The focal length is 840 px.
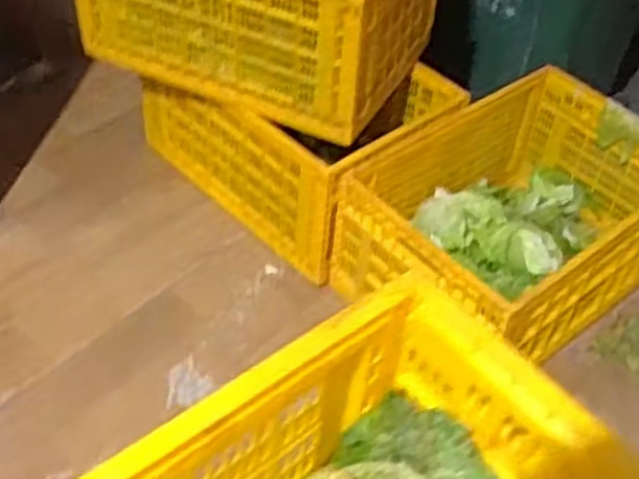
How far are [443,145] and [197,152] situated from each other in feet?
1.625

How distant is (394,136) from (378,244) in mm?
240

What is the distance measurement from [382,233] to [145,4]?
572 millimetres

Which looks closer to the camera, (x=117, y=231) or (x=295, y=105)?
(x=295, y=105)

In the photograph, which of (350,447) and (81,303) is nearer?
(350,447)

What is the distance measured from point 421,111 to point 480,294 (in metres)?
0.501

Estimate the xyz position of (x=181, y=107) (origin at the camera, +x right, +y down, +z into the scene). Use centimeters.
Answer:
(-27.3, -26.2, 166.0)

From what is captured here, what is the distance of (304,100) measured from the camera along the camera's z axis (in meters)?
1.421

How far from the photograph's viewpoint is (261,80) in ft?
4.721

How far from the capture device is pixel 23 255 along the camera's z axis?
1649 millimetres

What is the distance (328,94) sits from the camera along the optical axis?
137.9 cm

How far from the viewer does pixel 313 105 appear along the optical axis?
1411mm

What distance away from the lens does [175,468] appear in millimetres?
420

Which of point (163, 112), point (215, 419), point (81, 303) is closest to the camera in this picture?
point (215, 419)

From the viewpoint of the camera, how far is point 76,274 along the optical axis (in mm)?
1608

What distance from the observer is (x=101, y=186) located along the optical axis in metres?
1.771

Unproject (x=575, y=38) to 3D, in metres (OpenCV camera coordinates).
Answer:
(0.588, -0.462, 1.928)

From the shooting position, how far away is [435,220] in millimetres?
1508

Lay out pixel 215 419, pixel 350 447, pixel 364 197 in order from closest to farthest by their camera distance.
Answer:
pixel 215 419 → pixel 350 447 → pixel 364 197

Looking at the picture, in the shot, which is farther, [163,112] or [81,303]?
[163,112]

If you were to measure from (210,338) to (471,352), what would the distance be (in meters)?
1.066

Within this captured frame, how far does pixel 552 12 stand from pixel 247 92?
2.687 feet

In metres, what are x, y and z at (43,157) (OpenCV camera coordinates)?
(-0.606, -0.180, 1.839)
